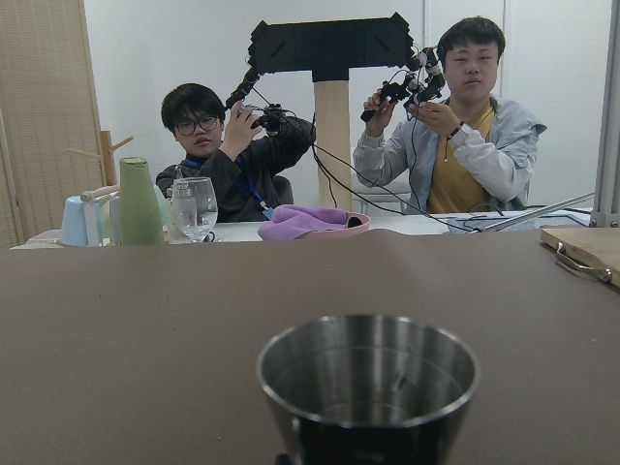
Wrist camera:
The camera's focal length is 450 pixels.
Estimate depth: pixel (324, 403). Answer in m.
Roughly 0.117 meters.
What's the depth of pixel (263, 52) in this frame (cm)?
Roughly 120.7 centimeters.
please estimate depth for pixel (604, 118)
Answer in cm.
Roughly 61.8 centimeters.
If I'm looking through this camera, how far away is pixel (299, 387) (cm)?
Roughly 11.4 centimeters.
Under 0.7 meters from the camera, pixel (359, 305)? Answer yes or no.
Yes.
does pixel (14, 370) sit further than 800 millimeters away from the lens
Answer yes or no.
No.
